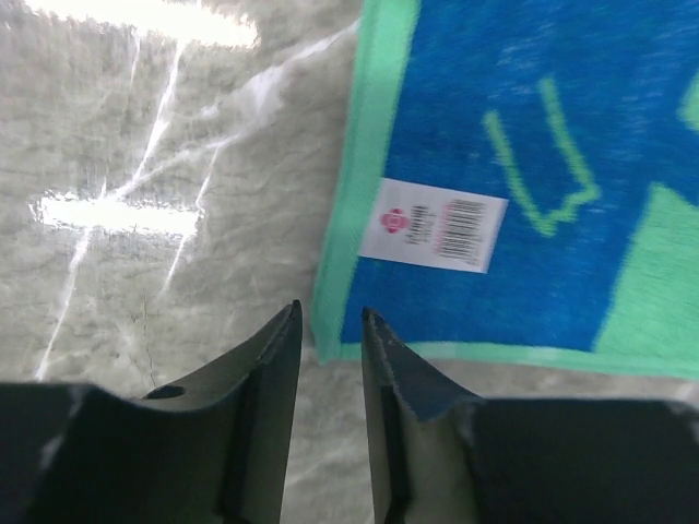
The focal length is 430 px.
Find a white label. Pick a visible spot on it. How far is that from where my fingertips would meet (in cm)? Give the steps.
Where the fingertips would meet: at (331, 315), depth ≈ 14.9 cm
White label: at (428, 226), depth ≈ 16.0 cm
Forward = object depth - fingertip depth = 16.0 - 14.9 = 1.1 cm
Right of the fingertips ≈ 3.6 cm
Down from the fingertips ≈ -3.2 cm
Straight-line distance = √(forward² + right² + down²) = √(1.1² + 3.6² + (-3.2)²) = 4.9 cm
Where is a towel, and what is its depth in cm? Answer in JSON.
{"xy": [516, 217], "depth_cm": 16.4}
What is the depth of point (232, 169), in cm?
14.6
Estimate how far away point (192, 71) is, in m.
0.133
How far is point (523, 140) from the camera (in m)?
0.153
